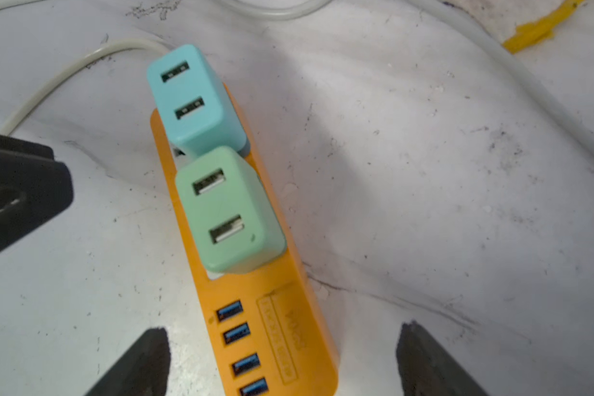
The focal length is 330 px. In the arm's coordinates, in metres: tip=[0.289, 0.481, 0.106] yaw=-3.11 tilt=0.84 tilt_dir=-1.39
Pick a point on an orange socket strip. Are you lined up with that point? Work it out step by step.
Orange socket strip: at (290, 342)
Spot straight below the gripper: (295, 323)
Error right in the image ≈ -0.002 m
Error up in the image ≈ -0.007 m
Image right, in the arm's axes = (cos(yaw), sin(yaw)) = (cos(-3.11), sin(-3.11)) = (-1.000, -0.032)
Image up, in the arm's axes = (-sin(yaw), cos(yaw)) = (0.032, -1.000)
Move = error right · image right + error up · image up = -0.002 · (-1.000, -0.032) + (-0.007) · (0.032, -1.000) = (0.002, 0.007) m
New position = tip + move = (0.289, 0.481) + (0.002, 0.007) = (0.291, 0.488) m
Distance to move = √(0.002² + 0.007²) = 0.007 m
Lined up (within 0.02 m)? 0.007 < 0.02, so yes
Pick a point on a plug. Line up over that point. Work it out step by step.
Plug: at (200, 119)
Spot straight below the gripper: (295, 323)
Error right in the image ≈ -0.031 m
Error up in the image ≈ 0.073 m
Image right, in the arm's axes = (cos(yaw), sin(yaw)) = (cos(-3.11), sin(-3.11)) = (-1.000, -0.032)
Image up, in the arm's axes = (-sin(yaw), cos(yaw)) = (0.032, -1.000)
Move = error right · image right + error up · image up = -0.031 · (-1.000, -0.032) + 0.073 · (0.032, -1.000) = (0.033, -0.072) m
New position = tip + move = (0.289, 0.481) + (0.033, -0.072) = (0.322, 0.409) m
Distance to move = √(0.033² + (-0.072)²) = 0.079 m
Lined up before moving (within 0.02 m)? 0.079 ≥ 0.02, so no
